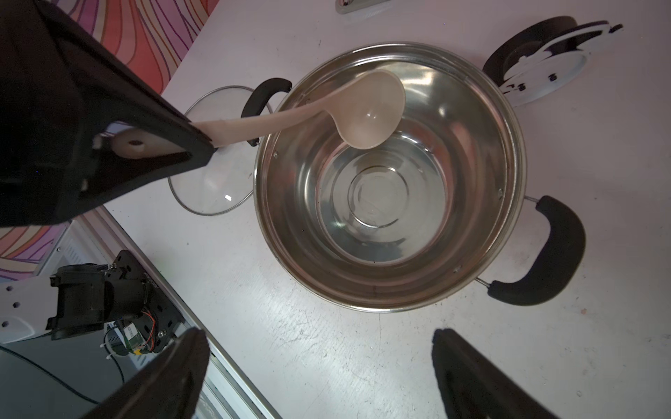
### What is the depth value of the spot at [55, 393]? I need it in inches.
18.1

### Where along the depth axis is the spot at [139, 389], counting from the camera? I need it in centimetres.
6.4

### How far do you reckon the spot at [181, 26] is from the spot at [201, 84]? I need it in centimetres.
16.8

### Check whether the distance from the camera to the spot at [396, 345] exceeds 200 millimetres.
Yes.

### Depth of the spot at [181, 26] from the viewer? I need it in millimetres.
548

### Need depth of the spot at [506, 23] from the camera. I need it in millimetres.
338

